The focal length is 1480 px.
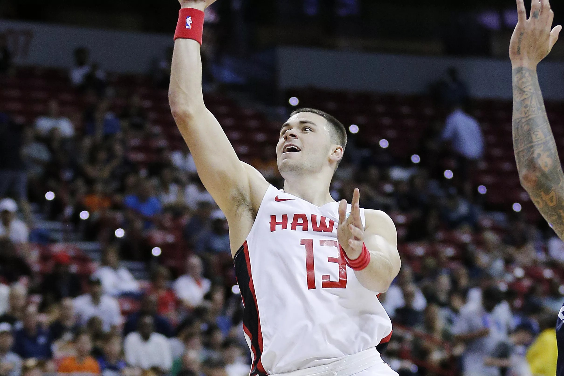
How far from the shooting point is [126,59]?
3541cm

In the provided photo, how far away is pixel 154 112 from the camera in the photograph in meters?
31.3

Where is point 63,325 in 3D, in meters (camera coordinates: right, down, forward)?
(-2.56, 1.61, 17.37)

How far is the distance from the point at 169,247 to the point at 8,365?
732 cm

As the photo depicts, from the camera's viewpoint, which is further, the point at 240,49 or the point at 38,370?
the point at 240,49

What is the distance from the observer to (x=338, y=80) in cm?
3822

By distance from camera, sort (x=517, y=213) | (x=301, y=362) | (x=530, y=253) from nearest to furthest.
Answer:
(x=301, y=362) < (x=530, y=253) < (x=517, y=213)

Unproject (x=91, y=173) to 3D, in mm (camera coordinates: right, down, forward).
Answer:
(-3046, -239, 23734)

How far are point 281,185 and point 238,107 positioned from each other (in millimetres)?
9600

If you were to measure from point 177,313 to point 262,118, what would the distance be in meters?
16.0

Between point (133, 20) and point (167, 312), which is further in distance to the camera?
point (133, 20)

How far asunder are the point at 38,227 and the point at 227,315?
158 inches

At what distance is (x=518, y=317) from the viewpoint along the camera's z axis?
22281 millimetres

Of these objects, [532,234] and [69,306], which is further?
[532,234]

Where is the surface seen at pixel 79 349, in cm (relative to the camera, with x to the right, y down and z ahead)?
(-225, 179, 1645)

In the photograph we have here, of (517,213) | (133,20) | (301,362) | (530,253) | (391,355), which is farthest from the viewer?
(133,20)

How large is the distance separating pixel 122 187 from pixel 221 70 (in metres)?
12.8

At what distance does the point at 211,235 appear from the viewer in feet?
74.6

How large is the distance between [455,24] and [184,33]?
33085mm

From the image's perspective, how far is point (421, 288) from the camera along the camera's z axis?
22.5m

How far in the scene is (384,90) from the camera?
3891cm

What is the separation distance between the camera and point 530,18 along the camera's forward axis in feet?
18.1

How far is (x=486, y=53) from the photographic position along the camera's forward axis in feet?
132
